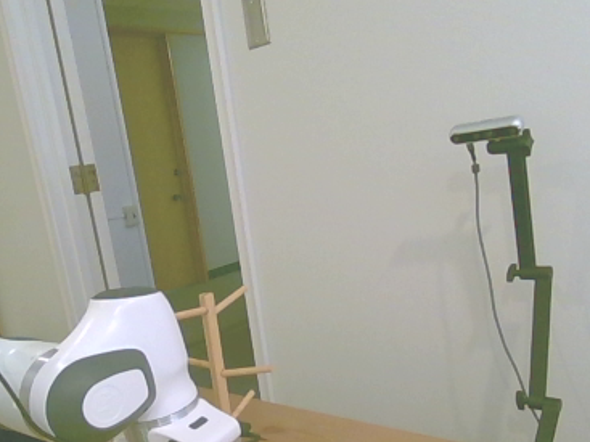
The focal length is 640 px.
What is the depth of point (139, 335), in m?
0.618
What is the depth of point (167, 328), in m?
0.641
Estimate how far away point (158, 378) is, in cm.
63.4
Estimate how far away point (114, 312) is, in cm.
61.1
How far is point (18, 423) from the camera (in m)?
0.601
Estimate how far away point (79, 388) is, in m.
0.558
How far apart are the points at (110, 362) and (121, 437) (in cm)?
18.7
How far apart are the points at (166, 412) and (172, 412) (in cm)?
0.7
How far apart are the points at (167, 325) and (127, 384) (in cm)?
8.0
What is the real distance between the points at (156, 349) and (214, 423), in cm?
9.9
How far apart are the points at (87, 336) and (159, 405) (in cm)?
10.4
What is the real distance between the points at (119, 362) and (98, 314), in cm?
5.8
